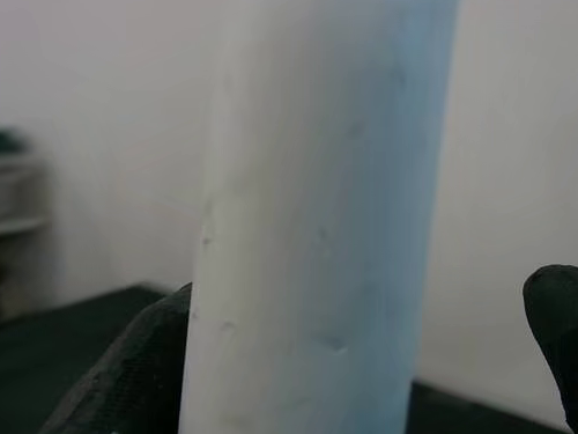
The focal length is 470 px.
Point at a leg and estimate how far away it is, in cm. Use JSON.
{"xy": [315, 257], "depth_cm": 5.5}
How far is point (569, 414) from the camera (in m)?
0.081
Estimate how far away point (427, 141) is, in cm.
6.0
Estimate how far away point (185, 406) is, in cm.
6.4
